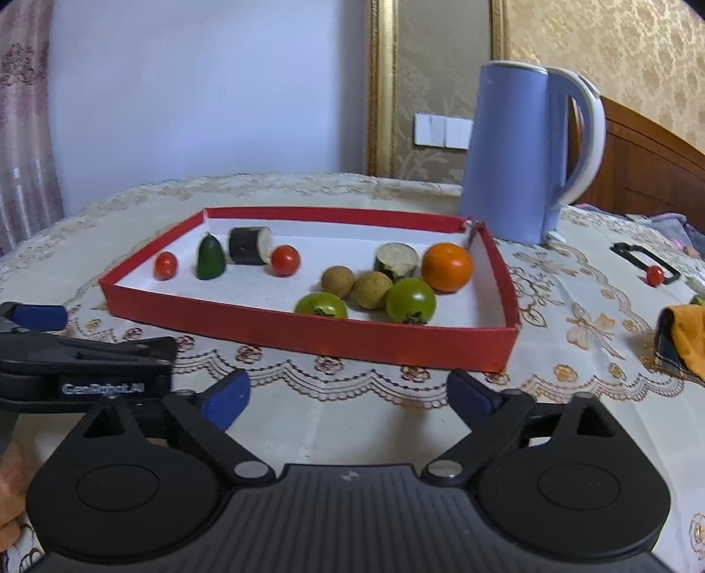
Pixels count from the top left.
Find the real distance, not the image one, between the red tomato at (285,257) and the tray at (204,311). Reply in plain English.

As the crow flies, the red tomato at (285,257) to the tray at (204,311) is 3.8 inches.

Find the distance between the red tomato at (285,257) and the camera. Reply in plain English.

From where the picture was taken, the red tomato at (285,257) is about 11.0 inches away.

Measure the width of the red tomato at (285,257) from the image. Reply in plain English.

The physical width of the red tomato at (285,257) comes out to 1.0 inches.

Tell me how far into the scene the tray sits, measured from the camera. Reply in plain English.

The estimated depth of the tray from the camera is 7.9 inches.

